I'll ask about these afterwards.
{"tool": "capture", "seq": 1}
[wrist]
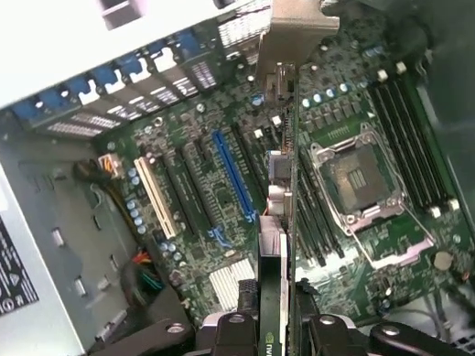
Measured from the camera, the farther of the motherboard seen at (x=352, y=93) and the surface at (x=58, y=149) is the motherboard seen at (x=352, y=93).
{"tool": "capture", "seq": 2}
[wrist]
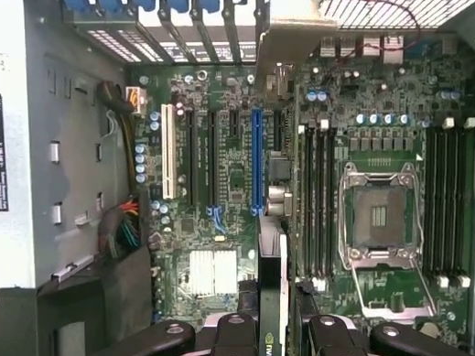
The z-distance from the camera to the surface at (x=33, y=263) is 8 inches.
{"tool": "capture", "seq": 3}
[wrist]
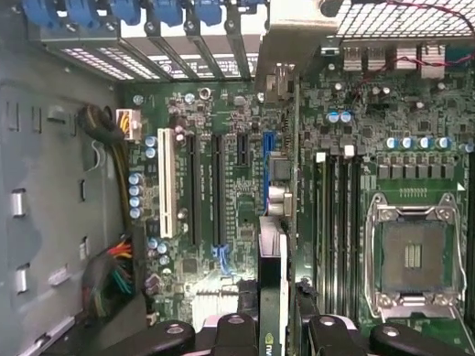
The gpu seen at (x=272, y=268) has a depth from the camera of 5 inches.
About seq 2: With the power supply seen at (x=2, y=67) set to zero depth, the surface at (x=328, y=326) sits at -4 inches.
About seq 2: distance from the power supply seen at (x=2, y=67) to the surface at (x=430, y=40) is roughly 13 inches
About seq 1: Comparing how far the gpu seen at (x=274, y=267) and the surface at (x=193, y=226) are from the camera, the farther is the surface at (x=193, y=226).
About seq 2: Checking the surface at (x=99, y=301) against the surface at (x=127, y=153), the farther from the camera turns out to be the surface at (x=127, y=153).
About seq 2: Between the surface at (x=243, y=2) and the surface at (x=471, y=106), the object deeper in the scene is the surface at (x=471, y=106).
